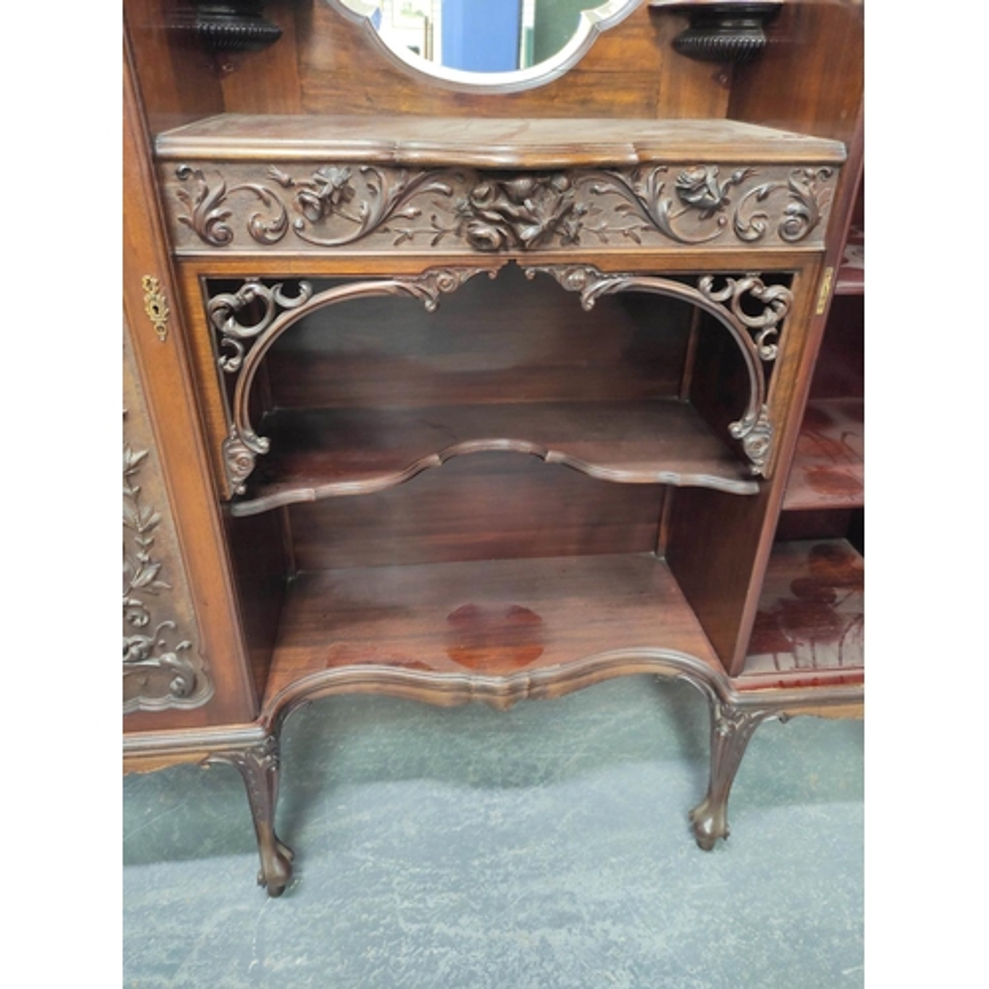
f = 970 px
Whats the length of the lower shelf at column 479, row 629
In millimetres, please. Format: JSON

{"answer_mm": 554}

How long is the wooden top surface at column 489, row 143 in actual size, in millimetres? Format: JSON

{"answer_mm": 631}

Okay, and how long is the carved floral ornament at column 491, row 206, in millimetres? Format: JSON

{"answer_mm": 620}

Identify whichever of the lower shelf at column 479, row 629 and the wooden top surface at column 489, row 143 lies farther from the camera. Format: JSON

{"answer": "lower shelf"}

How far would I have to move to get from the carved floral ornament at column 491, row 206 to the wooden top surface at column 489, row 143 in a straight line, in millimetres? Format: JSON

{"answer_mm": 56}

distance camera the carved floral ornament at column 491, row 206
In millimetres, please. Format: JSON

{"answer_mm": 903}

